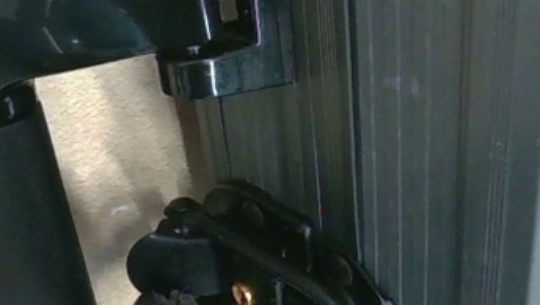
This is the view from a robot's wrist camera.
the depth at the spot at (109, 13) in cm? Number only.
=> 10.4
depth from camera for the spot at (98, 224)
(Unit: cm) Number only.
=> 15.0
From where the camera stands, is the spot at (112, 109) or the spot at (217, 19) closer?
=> spot at (217, 19)
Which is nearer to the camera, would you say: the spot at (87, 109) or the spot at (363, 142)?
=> spot at (363, 142)
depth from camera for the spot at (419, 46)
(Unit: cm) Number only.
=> 9.3
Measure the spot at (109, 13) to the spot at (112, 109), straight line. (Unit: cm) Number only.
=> 4.3
